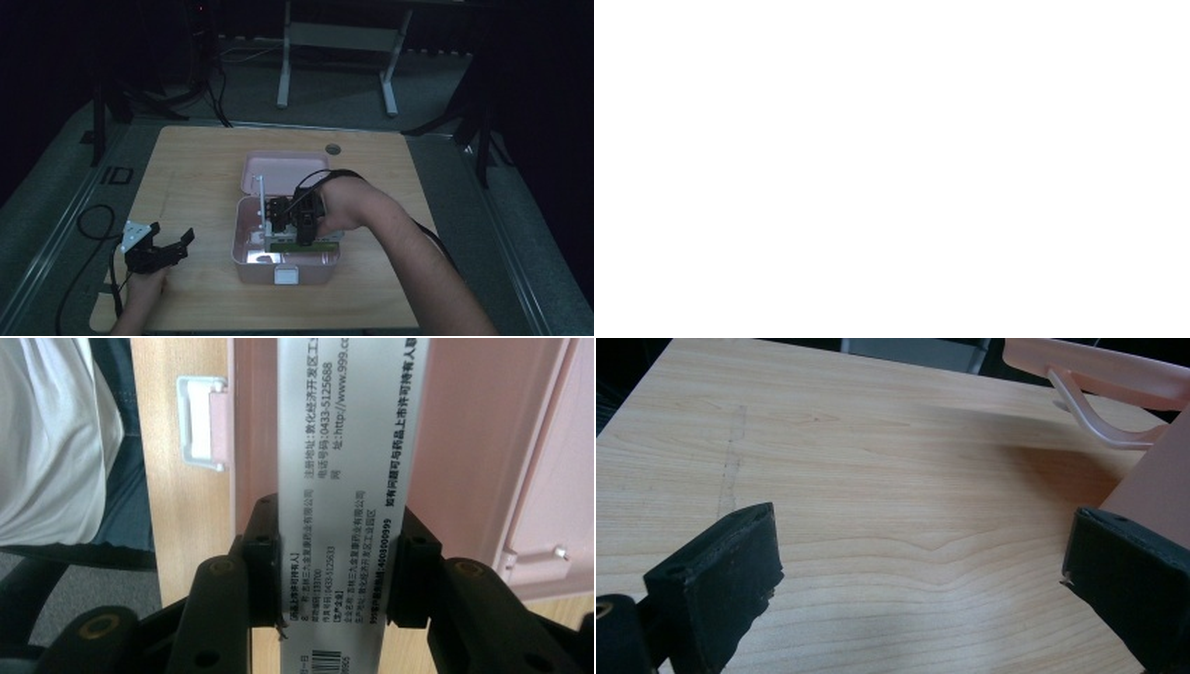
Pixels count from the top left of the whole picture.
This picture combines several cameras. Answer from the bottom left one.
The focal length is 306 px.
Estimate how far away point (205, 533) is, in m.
0.29
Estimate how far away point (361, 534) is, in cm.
7.4
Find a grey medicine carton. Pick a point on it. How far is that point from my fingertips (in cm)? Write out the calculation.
Where the fingertips would meet: pixel (320, 523), depth: about 11.2 cm
Grey medicine carton: pixel (343, 428), depth: about 6.4 cm
Forward = object depth - fingertip depth = 6.4 - 11.2 = -4.8 cm
Right of the fingertips: about 0.1 cm
Down from the fingertips: about -2.3 cm
Distance = sqrt(forward^2 + right^2 + down^2) = sqrt((-4.8)^2 + 0.1^2 + (-2.3)^2) = 5.3 cm
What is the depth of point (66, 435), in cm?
24.8
